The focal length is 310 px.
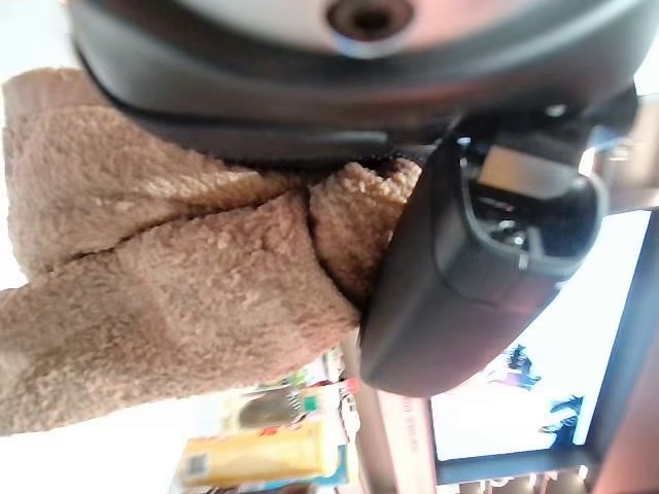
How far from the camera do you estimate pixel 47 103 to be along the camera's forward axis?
0.254ft

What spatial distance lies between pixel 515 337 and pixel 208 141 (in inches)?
3.03

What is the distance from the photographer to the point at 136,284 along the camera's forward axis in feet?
0.308

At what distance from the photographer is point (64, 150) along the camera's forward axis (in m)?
0.079

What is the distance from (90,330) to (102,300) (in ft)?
0.044

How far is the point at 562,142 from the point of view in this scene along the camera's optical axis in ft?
0.160

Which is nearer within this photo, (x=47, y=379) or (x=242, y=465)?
(x=47, y=379)

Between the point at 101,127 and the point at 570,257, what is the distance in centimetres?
10.6

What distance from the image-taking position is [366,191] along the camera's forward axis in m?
0.074

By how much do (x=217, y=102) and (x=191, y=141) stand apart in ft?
0.050

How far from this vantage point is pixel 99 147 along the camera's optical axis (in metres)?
0.077

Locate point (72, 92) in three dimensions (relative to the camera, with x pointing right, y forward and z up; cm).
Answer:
(-6.8, 7.7, 4.2)

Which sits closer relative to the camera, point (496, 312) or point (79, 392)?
point (496, 312)

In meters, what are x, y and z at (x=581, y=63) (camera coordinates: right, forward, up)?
(0.032, 0.042, 0.027)

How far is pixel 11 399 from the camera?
99 millimetres

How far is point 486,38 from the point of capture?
0.046m

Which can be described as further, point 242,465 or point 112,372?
point 242,465

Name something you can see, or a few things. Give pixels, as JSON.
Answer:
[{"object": "cloth", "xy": [165, 278]}]
